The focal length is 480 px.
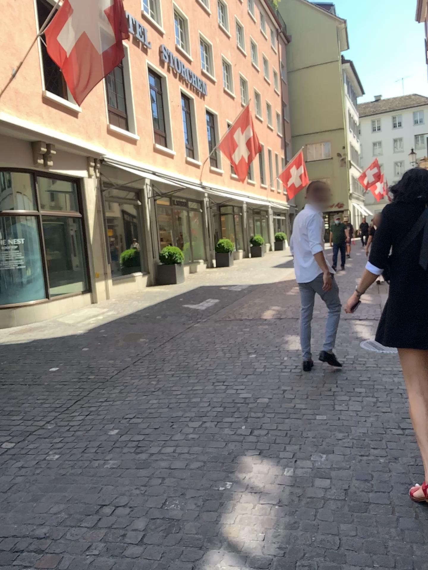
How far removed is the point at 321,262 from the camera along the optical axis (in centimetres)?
437

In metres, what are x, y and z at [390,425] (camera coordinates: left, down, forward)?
(-1.17, 0.95, 3.19)

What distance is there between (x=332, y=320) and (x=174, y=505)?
8.15 ft

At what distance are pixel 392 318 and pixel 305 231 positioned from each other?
77.7 inches

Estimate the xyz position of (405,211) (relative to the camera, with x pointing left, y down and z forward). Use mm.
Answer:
(-971, -366, 2430)

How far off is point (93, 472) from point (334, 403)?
183cm

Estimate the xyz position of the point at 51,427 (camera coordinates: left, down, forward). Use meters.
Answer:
(1.26, 1.11, 3.69)

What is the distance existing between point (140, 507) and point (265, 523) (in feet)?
2.10

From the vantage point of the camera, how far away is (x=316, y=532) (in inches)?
83.9

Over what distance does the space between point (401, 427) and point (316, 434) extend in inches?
22.4

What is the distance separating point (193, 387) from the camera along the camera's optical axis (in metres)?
4.29

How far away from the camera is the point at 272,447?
9.74 ft

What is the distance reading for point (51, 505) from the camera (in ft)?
8.33

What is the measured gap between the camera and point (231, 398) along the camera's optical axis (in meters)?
3.92

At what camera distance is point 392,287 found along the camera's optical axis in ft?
7.93

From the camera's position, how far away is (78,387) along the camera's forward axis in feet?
15.3

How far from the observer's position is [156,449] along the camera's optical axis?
307 cm
